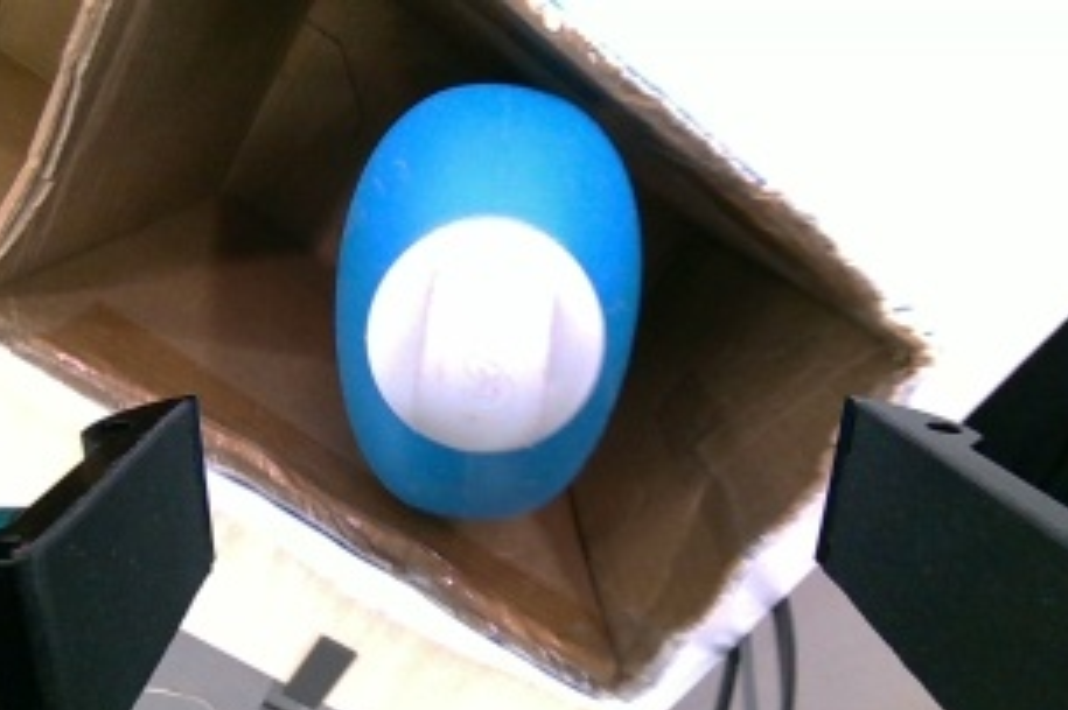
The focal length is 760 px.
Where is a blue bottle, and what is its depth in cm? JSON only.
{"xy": [488, 288], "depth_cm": 9.7}
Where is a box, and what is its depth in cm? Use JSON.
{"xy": [85, 159], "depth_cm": 14.2}
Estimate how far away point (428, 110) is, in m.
0.126
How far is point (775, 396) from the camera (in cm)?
17.0
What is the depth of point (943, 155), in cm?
27.2
